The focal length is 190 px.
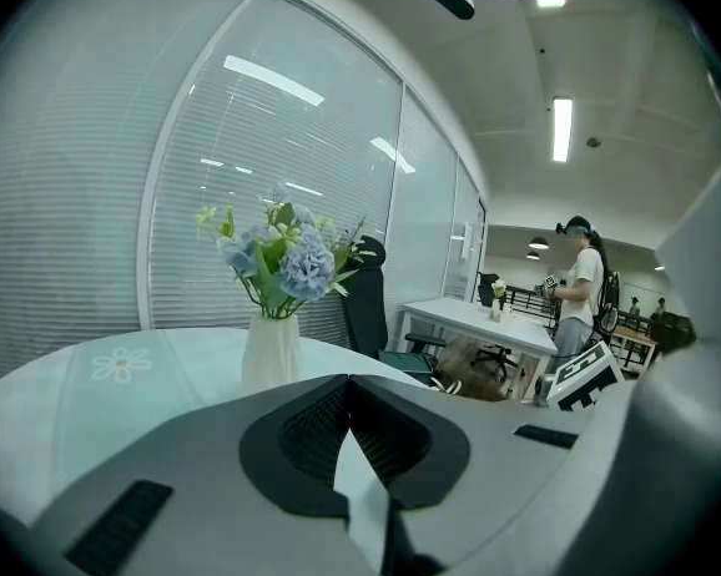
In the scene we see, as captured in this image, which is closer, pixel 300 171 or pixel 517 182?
pixel 300 171

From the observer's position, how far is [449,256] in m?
1.906

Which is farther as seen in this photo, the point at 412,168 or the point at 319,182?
the point at 412,168

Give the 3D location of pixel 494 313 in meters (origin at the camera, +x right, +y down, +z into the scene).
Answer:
(0.990, 0.193, 1.231)

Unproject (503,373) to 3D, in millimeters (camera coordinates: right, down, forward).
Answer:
(1732, 1042, 1883)

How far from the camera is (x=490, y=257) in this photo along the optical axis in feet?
15.452

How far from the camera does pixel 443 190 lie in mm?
1545

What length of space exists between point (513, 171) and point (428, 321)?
3.737 meters

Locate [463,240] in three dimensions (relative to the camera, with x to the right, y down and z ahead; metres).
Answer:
(1.305, -0.600, 2.185)

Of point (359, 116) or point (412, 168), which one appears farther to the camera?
point (412, 168)

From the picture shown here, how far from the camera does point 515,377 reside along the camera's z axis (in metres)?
1.526

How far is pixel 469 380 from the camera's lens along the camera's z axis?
1757mm

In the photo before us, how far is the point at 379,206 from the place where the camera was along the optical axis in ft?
3.291

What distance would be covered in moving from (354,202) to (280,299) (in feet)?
2.779

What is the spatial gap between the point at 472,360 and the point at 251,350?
8.852 feet

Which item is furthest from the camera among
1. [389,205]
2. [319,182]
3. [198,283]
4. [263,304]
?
[389,205]

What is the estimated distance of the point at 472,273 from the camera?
2823mm

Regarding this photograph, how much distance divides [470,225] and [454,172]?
913mm

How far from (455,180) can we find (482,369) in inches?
87.01

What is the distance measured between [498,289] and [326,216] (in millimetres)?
1524

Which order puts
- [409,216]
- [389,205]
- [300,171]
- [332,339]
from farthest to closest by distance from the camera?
1. [409,216]
2. [389,205]
3. [332,339]
4. [300,171]

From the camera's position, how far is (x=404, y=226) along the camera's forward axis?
120.2cm

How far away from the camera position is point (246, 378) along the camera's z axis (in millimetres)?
163
